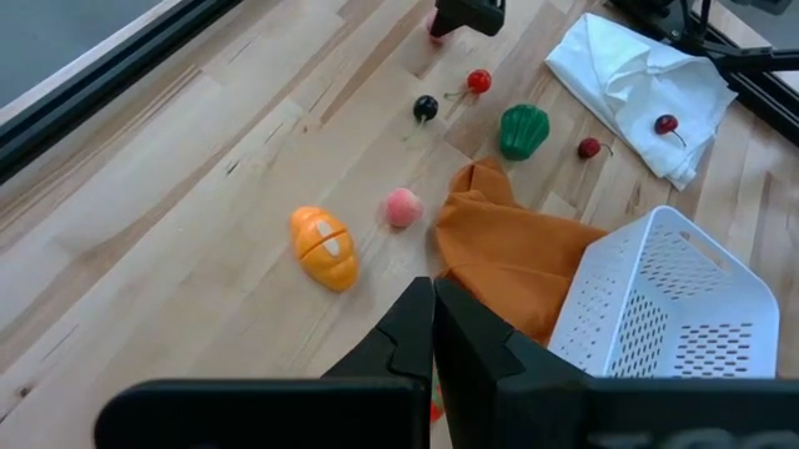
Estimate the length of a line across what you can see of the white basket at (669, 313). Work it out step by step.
Actual size ≈ 17.0 cm
Edge pixels: (569, 290), (770, 293)
Apparent size = sqrt((770 - 569)^2 + (293 - 290)^2) = 201 px
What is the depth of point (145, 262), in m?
0.293
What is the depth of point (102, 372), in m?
0.265
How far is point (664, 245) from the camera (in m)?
0.369
